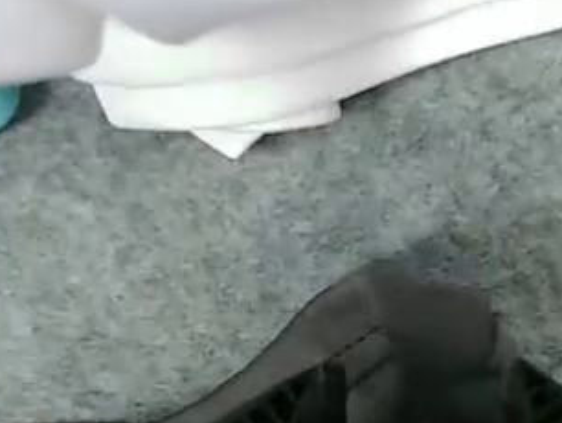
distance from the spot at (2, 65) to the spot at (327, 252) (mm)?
81 mm.
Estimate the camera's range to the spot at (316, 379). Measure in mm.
124 mm.
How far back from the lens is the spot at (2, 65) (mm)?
93 mm.
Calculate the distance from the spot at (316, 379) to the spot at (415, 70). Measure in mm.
55 mm.
